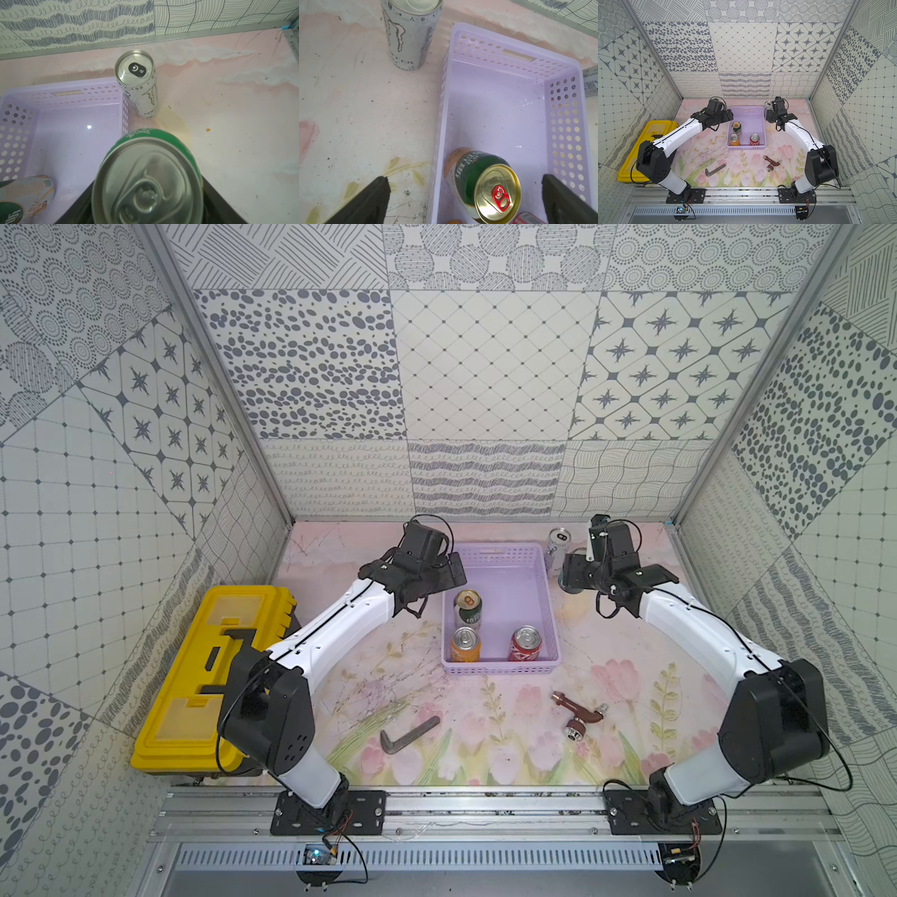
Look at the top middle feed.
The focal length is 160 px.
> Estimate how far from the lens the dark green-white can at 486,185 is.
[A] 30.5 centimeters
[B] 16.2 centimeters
[B]
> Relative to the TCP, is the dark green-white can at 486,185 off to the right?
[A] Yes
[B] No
[A]
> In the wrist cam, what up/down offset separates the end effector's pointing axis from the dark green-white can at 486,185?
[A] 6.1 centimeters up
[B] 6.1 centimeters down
[B]
